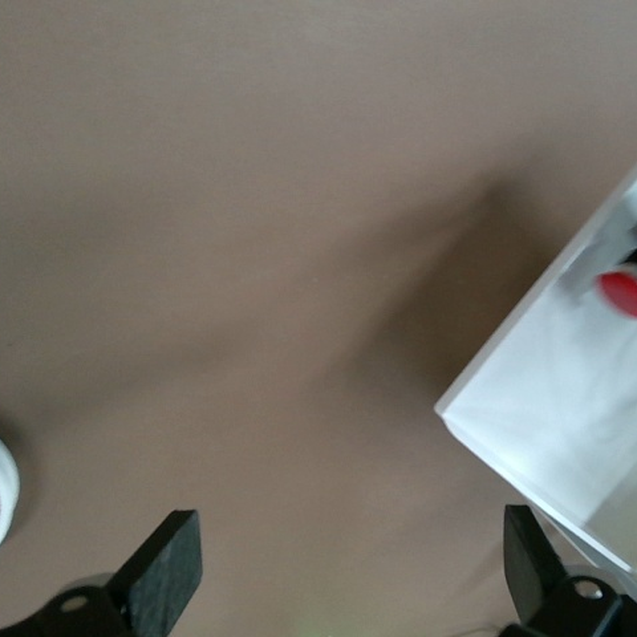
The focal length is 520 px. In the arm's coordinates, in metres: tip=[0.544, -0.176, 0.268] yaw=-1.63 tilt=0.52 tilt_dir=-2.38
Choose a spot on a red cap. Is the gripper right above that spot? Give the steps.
Red cap: pixel (625, 293)
Where the gripper would land: (232, 268)
Error right in the picture ≈ 0.235 m
Error up in the picture ≈ -0.005 m
Picture right, in the arm's axes = (cos(yaw), sin(yaw)) = (cos(-1.63), sin(-1.63)) = (-0.059, -0.998)
Picture up, in the arm's axes = (-sin(yaw), cos(yaw)) = (0.998, -0.059)
Move = error right × picture right + error up × picture up = 0.235 × (-0.059, -0.998) + (-0.005) × (0.998, -0.059) = (-0.019, -0.234) m
Target = tip + move = (0.544, -0.176) + (-0.019, -0.234) = (0.525, -0.410) m
Length of the move = √((-0.019)² + (-0.234)²) = 0.235 m
Lined up (within 0.02 m)? 0.235 ≥ 0.02, so no
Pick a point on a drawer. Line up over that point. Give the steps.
Drawer: pixel (581, 413)
Where the gripper would land: (232, 268)
Error right in the picture ≈ 0.235 m
Error up in the picture ≈ -0.114 m
Picture right, in the arm's axes = (cos(yaw), sin(yaw)) = (cos(-1.63), sin(-1.63)) = (-0.059, -0.998)
Picture up, in the arm's axes = (-sin(yaw), cos(yaw)) = (0.998, -0.059)
Move = error right × picture right + error up × picture up = 0.235 × (-0.059, -0.998) + (-0.114) × (0.998, -0.059) = (-0.128, -0.228) m
Target = tip + move = (0.544, -0.176) + (-0.128, -0.228) = (0.416, -0.404) m
Length of the move = √((-0.128)² + (-0.228)²) = 0.261 m
Lined up already (within 0.02 m)? 0.261 ≥ 0.02, so no
